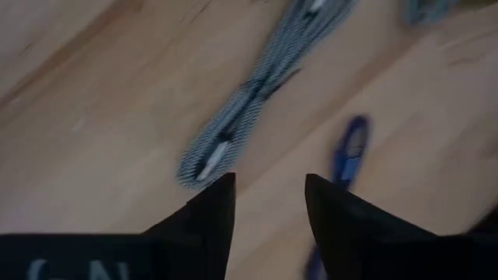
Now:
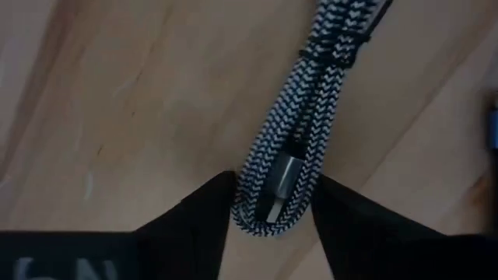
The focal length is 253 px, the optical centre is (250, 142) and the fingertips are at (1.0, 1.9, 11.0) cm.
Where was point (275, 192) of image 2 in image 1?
[207, 162]
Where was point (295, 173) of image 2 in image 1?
[223, 151]
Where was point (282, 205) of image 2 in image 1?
[210, 169]
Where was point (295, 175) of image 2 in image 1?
[223, 152]
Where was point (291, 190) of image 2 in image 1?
[218, 161]
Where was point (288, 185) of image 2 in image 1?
[217, 158]
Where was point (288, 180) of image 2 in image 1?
[218, 154]
